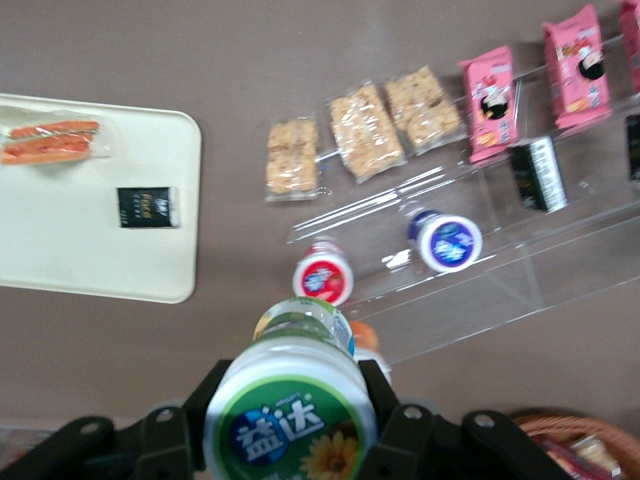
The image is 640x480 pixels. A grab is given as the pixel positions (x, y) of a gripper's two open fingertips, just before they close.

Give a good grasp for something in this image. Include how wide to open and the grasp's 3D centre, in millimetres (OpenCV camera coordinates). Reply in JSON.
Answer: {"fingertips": [[262, 158], [327, 159]], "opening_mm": 84, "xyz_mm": [-38, -105, 495]}

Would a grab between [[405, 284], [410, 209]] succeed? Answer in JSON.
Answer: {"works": false, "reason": "slips"}

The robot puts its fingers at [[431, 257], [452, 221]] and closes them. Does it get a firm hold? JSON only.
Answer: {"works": false, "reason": "too_narrow"}

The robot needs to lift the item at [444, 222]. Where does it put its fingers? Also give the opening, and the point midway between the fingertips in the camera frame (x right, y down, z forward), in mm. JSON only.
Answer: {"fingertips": [[422, 271], [462, 207]], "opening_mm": 76, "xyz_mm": [120, -1, 393]}

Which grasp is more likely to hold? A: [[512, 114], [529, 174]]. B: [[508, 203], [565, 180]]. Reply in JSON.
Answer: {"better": "B", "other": "finger_hits_object"}

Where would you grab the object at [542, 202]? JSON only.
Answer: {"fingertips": [[497, 181], [562, 160]]}

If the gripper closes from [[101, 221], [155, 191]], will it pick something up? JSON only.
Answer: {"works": false, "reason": "finger_hits_object"}

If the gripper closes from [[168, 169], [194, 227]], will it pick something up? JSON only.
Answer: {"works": false, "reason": "slips"}

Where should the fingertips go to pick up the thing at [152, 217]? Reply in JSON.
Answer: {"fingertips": [[149, 179], [153, 232]]}

